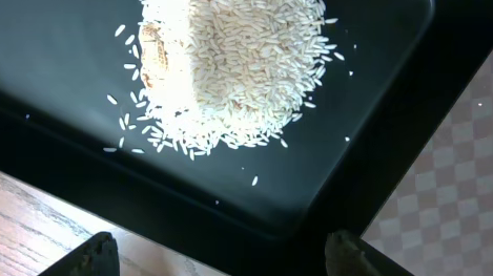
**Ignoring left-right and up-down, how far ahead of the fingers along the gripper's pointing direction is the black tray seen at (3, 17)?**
10.8 cm.

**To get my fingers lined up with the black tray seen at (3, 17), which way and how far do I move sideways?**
10.9 cm left.

